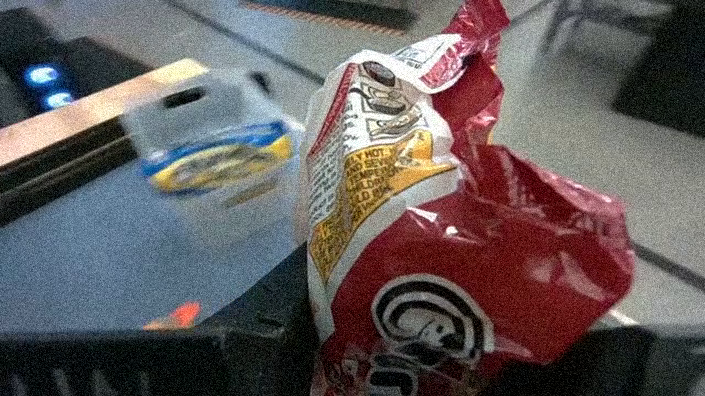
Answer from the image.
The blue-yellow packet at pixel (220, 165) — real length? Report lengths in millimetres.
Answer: 115 millimetres
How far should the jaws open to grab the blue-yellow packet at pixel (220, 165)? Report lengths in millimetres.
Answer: 43 millimetres
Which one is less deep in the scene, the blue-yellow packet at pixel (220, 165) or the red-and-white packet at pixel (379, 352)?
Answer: the red-and-white packet
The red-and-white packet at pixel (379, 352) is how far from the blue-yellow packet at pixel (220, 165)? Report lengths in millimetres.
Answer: 256 millimetres
